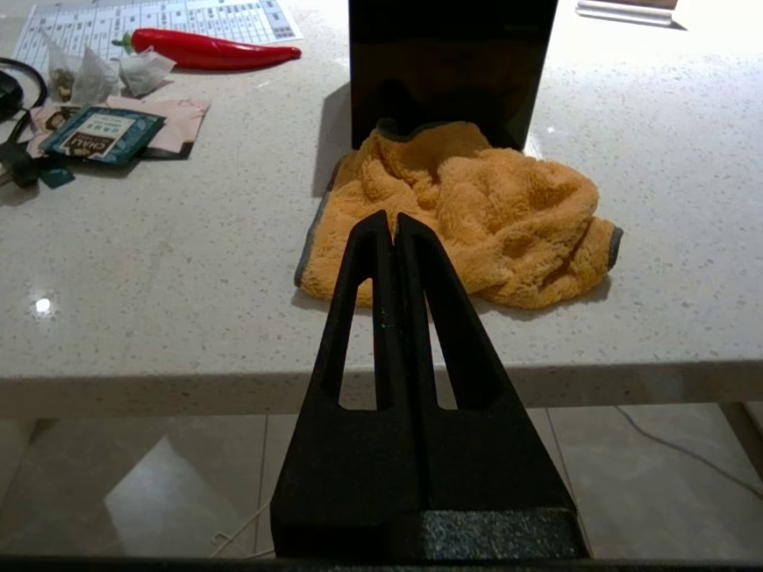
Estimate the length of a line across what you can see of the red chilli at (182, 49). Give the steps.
Real span ≈ 16.1 cm
Opposite edges: (124, 41), (283, 63)
Apparent span = √((283 - 124)² + (63 - 41)²) = 161 px
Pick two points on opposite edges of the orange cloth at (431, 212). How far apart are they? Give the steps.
Real span ≈ 18.3 cm
Opposite edges: (318, 207), (610, 221)
Apparent span = √((610 - 318)² + (221 - 207)²) = 292 px
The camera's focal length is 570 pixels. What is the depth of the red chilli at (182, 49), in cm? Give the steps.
Depth = focal length · real span / apparent span = 570 · 16.1 / 161 = 57.0 cm
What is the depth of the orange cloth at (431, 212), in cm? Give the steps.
Depth = focal length · real span / apparent span = 570 · 18.3 / 292 = 35.7 cm
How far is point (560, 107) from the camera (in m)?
0.49
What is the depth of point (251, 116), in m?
0.49
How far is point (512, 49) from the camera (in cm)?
38.5
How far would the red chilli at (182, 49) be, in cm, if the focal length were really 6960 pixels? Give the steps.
Depth = focal length · real span / apparent span = 6960 · 16.1 / 161 = 696.0 cm
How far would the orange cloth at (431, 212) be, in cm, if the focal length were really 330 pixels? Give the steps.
Depth = focal length · real span / apparent span = 330 · 18.3 / 292 = 20.7 cm
